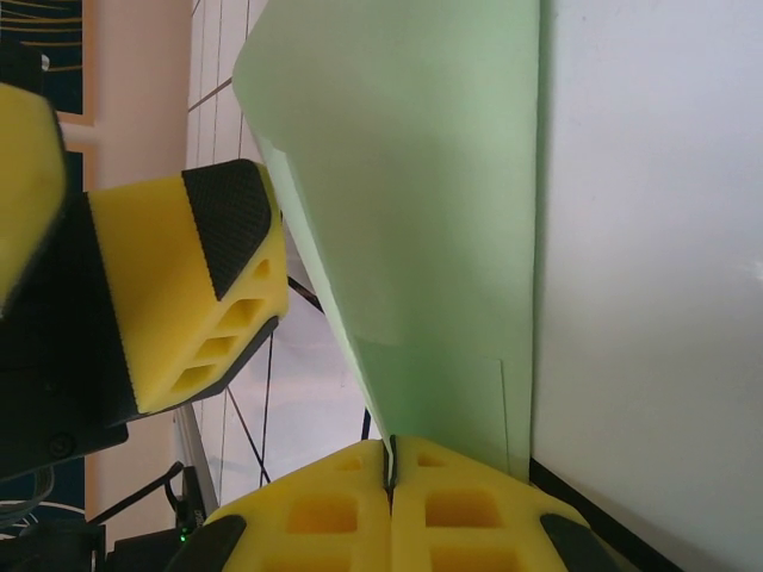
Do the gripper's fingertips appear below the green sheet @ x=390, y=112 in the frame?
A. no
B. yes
B. yes
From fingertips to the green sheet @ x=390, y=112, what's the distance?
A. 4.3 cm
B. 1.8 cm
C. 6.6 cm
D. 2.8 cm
C. 6.6 cm
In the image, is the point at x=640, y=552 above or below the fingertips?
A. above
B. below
B. below
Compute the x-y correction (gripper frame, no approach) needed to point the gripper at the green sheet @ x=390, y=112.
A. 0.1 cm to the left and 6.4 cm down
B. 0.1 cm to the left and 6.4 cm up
B. 0.1 cm to the left and 6.4 cm up
